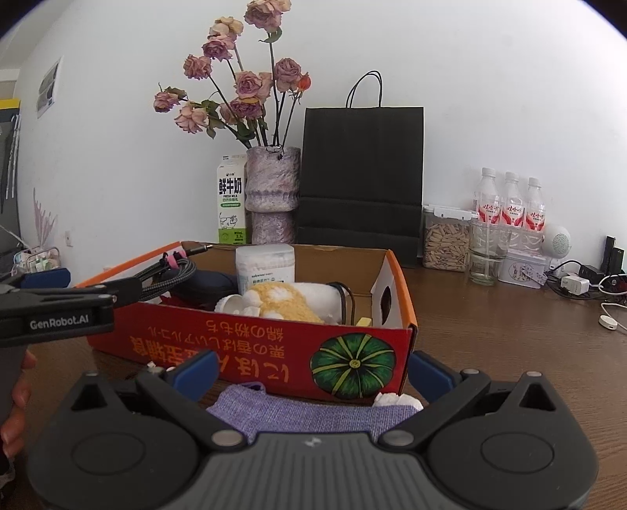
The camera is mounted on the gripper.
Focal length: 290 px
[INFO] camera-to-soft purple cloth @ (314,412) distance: 19.3 cm
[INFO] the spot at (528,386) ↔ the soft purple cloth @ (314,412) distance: 15.3 cm
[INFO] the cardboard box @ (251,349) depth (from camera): 20.7 cm
